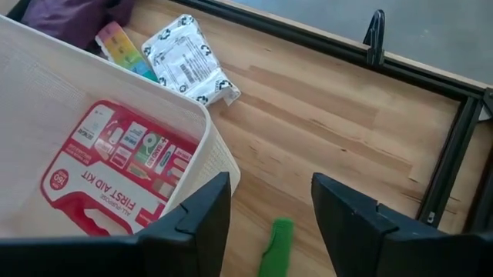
Name the object, the red first-aid pouch or the basket at (55, 78), that is farther from the gripper's fingertips.

basket

Which way along the image's horizontal axis does the basket at (55, 78) need to go to meet the white printed packet? Reply with left or right.

right

in the photo, does the red first-aid pouch have to go down or up to get to the white printed packet?

up

